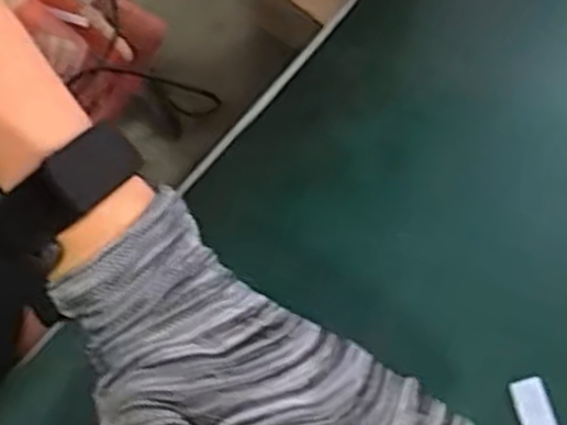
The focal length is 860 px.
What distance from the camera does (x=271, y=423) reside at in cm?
25.3

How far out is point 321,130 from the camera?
480 mm

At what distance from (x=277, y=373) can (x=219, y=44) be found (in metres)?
1.084

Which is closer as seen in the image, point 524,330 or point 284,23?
point 524,330

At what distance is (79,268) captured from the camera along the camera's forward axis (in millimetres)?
281

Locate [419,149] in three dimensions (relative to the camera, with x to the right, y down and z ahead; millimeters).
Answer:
(75, -35, 472)

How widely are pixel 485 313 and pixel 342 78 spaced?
15.3 centimetres

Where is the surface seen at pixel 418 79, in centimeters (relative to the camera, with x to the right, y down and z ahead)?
(7.6, -7.5, 48.5)

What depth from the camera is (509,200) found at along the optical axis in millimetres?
460

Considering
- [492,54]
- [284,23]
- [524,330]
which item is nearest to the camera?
[524,330]

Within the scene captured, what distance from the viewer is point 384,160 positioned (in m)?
0.472

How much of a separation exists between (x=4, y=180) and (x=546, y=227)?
0.956 ft

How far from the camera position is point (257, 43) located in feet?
4.210

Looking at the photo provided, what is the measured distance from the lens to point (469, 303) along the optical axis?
17.75 inches

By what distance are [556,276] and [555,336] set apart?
0.031 m

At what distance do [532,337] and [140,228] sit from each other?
0.244 m

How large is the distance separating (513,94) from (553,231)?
3.17 inches

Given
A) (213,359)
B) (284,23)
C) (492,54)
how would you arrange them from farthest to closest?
(284,23) > (492,54) > (213,359)

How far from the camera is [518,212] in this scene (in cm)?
45.8

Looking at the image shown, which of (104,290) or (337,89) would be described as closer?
(104,290)

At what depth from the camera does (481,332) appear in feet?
1.463

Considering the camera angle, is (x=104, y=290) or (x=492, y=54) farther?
(x=492, y=54)

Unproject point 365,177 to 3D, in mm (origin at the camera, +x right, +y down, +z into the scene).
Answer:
(45, -19, 473)
